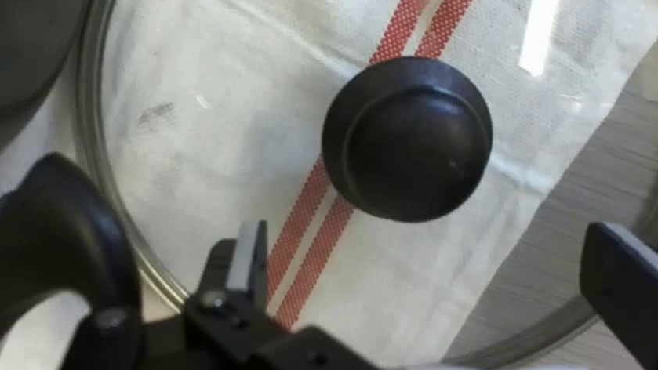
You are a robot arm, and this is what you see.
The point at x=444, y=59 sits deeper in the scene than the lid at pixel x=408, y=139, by 5.4 cm.
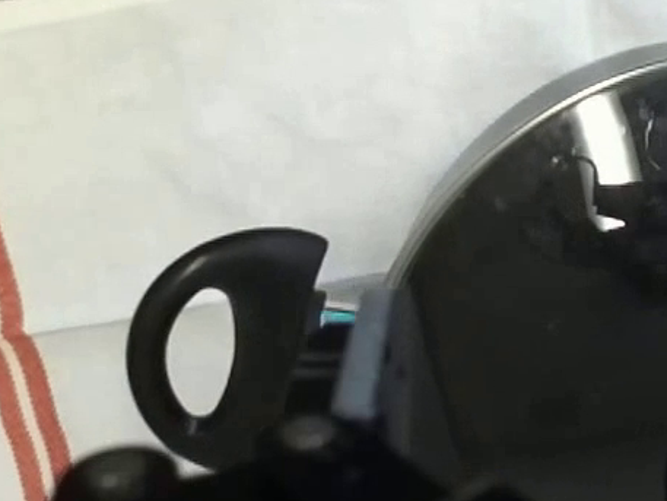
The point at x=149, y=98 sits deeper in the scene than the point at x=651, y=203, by 14.4 cm.
